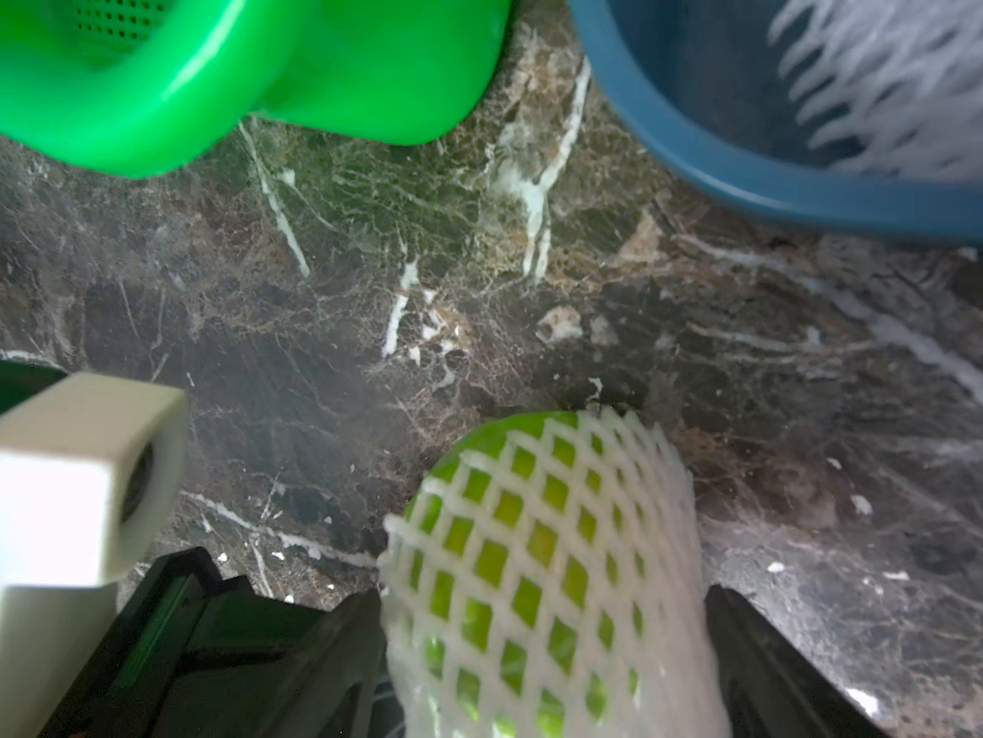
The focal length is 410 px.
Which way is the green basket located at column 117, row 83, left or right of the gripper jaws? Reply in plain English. With respect to the fingers, the green basket located at column 117, row 83 is located on the left.
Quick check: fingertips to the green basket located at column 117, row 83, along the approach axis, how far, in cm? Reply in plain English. Along the gripper's pointing direction, the green basket located at column 117, row 83 lies ahead of the fingertips by 1.6cm.
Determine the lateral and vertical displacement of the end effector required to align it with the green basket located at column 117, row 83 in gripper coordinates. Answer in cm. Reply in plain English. The alignment correction needed for the green basket located at column 117, row 83 in the gripper frame is 6.8cm to the left and 9.8cm up.
